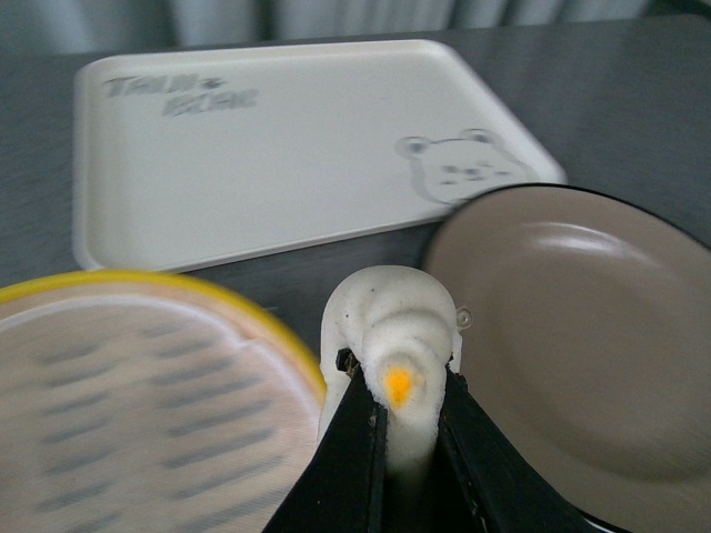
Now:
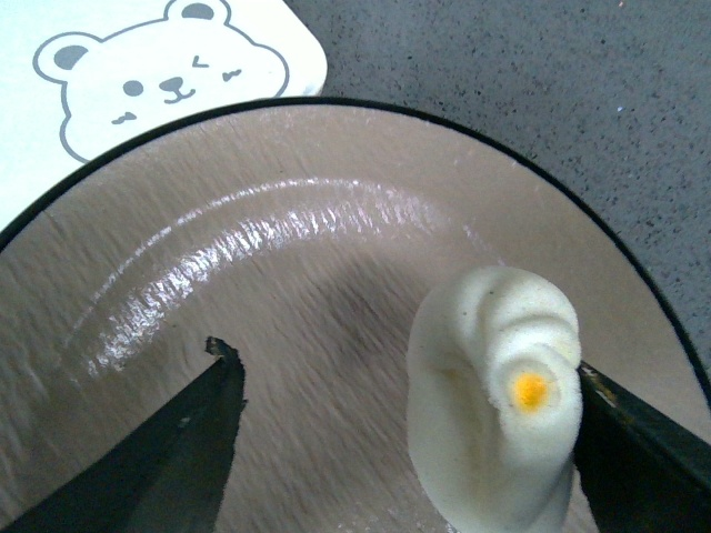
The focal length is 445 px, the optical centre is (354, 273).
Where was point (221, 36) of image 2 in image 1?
[493, 153]
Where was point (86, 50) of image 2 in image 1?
[425, 146]
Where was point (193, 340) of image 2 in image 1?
[518, 282]
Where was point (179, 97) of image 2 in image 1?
[477, 178]
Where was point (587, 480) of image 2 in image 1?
on the gripper
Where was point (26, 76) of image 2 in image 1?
[397, 153]
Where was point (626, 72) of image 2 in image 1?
out of view
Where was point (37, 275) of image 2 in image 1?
[467, 231]
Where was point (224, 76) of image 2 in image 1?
[500, 173]
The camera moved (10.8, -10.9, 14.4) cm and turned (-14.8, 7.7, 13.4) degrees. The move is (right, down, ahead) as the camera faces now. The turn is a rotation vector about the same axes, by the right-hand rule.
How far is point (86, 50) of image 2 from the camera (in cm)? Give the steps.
Same point in image 1: (425, 146)
Lens distortion: small
Without the rotation = (425, 146) rotated by (14.8, -7.7, -13.4) degrees = (320, 3)
Shift in x = 320 - 86 = 234 px
Pixels from centre = 320 - 354 = -34 px
Depth = (focal length · move right - pixels from centre · move ahead) / shift = (445 · 10.8 - (-34) · 14.4) / 234 = (4806 - (-489.6)) / 234 = 5295.6 / 234 = 22.6 cm
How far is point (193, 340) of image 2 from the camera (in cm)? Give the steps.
Same point in image 1: (518, 282)
Lens distortion: small
Without the rotation = (518, 282) rotated by (14.8, -7.7, -13.4) degrees = (442, 136)
Shift in x = 442 - 193 = 249 px
Pixels from centre = 442 - 354 = 88 px
Depth = (focal length · move right - pixels from centre · move ahead) / shift = (445 · 10.8 - 88 · 14.4) / 249 = (4806 - 1267.2) / 249 = 3538.8 / 249 = 14.2 cm
